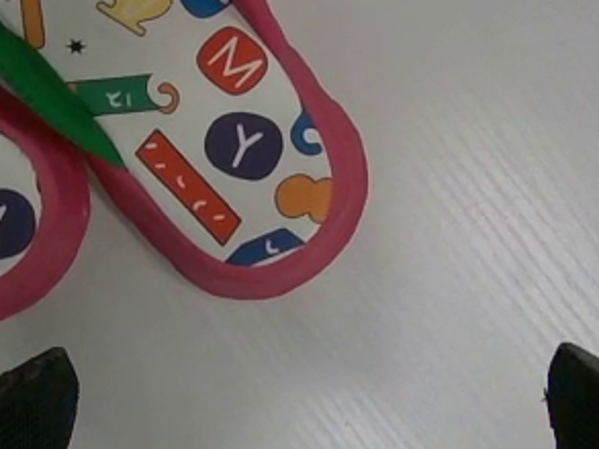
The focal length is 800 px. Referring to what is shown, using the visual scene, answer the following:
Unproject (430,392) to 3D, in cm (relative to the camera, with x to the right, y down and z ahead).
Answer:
(5.3, 6.8, 31.7)

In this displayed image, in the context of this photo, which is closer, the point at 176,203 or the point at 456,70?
the point at 176,203

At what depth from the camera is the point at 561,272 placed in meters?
0.324

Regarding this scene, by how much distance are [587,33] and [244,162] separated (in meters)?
0.158

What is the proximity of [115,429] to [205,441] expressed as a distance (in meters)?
0.035

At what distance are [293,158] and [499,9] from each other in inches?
4.57

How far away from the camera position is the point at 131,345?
0.309 meters

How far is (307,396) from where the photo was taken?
313mm

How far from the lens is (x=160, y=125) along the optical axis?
278mm

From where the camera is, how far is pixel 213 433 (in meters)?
0.309

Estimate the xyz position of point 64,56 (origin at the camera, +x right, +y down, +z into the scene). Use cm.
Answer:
(-8.1, -5.8, 27.9)

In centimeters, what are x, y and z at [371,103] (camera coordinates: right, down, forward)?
(2.9, -4.8, 32.2)

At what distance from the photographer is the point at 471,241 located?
0.322m

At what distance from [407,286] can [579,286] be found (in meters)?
0.072

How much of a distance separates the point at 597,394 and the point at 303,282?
18.4 centimetres

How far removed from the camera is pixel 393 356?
316 mm

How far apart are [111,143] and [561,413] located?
0.607ft

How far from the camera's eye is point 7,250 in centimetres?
27.2

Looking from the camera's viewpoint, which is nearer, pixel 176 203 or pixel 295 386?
pixel 176 203

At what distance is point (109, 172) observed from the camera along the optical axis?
0.926 ft

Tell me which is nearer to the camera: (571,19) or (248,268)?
(248,268)
